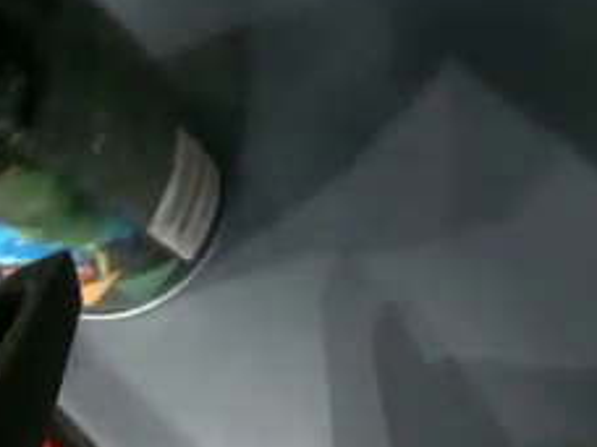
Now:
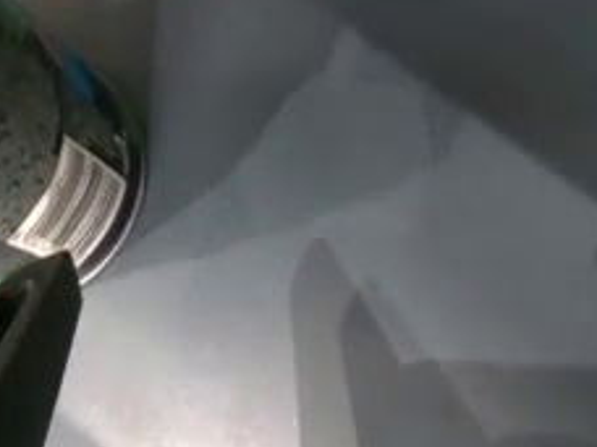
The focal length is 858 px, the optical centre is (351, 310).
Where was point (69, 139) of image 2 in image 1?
[185, 164]
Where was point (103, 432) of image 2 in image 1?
[181, 419]
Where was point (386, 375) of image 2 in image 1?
[437, 384]
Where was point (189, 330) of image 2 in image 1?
[263, 333]
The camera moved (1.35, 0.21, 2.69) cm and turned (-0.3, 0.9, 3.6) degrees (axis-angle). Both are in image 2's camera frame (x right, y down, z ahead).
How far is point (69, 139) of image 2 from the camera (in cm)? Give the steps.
Match in image 1: (185, 164)
Lens distortion: small
Without the rotation = (185, 164) rotated by (0.3, -0.9, -3.6) degrees = (162, 170)
Shift in x = 162 − 69 = 93 px
Pixels from centre = 162 − 351 = -189 px
Depth = (focal length × move right − pixels from centre × move ahead) / shift = (858 × 1.35 − (-189) × 2.69) / 93 = (1158.3 − (-508.41)) / 93 = 1666.71 / 93 = 17.9 cm
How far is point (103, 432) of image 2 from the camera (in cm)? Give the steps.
Match in image 1: (181, 419)
Lens distortion: small
Without the rotation = (181, 419) rotated by (0.3, -0.9, -3.6) degrees = (174, 426)
Shift in x = 174 − 103 = 71 px
Pixels from centre = 174 − 351 = -177 px
Depth = (focal length × move right − pixels from centre × move ahead) / shift = (858 × 1.35 − (-177) × 2.69) / 71 = (1158.3 − (-476.13)) / 71 = 1634.43 / 71 = 23.0 cm
